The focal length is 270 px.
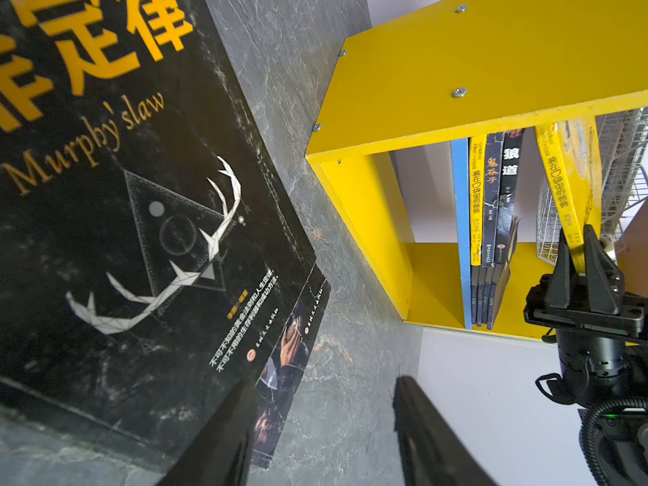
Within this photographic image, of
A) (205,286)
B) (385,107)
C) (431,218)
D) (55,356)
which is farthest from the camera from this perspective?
(431,218)

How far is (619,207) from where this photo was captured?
503mm

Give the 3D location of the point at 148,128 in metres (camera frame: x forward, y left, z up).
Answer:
(0.109, 0.071, 0.043)

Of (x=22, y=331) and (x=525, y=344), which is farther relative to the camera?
(x=525, y=344)

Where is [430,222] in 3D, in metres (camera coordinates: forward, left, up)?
(0.728, -0.282, 0.051)

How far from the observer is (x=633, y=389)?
11.08 inches

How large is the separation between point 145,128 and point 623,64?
27.1cm

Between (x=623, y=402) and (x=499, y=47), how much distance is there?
0.340 metres

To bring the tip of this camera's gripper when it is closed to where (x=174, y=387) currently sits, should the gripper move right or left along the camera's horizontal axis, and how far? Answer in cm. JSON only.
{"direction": "left", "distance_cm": 6.7}

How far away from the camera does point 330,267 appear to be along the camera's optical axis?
0.324m

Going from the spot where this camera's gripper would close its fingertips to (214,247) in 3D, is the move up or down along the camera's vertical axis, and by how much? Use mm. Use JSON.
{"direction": "up", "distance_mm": 48}

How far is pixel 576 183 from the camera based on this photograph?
0.246 metres

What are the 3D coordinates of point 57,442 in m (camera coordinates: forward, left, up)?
(0.111, 0.109, -0.076)

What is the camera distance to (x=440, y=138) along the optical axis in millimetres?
214

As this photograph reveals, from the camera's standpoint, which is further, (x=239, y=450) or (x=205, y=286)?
(x=205, y=286)

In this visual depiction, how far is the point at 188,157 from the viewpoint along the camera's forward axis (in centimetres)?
12.5

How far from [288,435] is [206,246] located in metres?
0.201

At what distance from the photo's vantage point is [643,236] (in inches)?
18.77

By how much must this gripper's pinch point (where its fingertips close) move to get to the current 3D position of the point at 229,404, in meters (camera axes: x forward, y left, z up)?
(-0.016, 0.025, 0.006)

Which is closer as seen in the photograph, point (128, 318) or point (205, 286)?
point (128, 318)

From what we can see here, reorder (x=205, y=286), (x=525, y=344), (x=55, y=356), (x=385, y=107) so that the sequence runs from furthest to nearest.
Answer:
(x=525, y=344), (x=385, y=107), (x=205, y=286), (x=55, y=356)

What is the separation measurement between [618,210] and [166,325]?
726mm

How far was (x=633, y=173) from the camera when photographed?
0.465 meters

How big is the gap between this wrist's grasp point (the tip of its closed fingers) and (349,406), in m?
0.319

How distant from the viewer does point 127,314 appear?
0.350ft

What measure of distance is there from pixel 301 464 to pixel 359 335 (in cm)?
17.2

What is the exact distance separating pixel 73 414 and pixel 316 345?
0.222 metres
